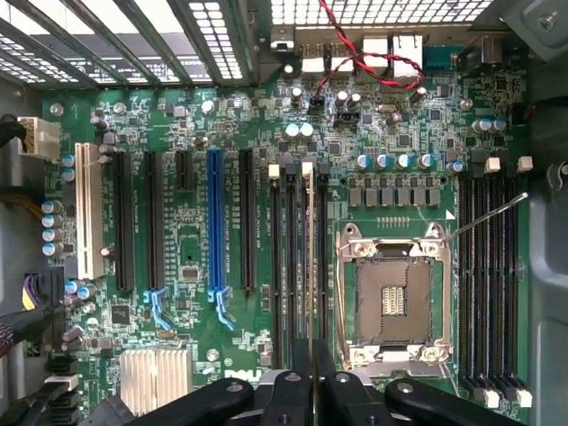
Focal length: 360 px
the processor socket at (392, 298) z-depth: 237 millimeters
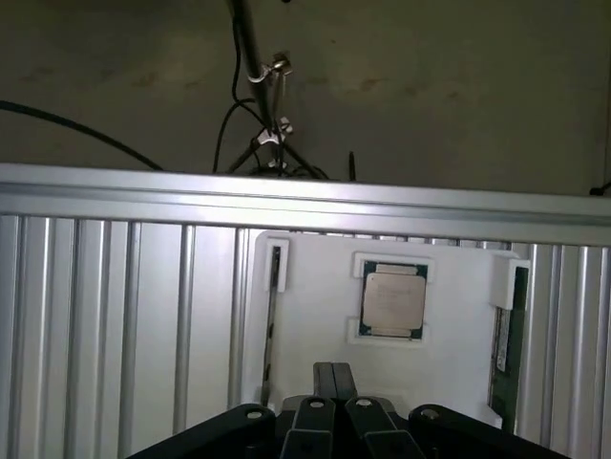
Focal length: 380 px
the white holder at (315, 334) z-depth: 271 millimeters
